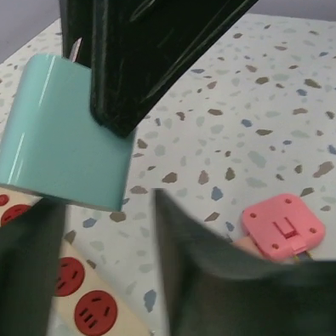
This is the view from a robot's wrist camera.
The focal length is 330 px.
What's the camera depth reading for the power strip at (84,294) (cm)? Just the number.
28.6

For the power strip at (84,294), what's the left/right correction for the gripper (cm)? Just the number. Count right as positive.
-2.9

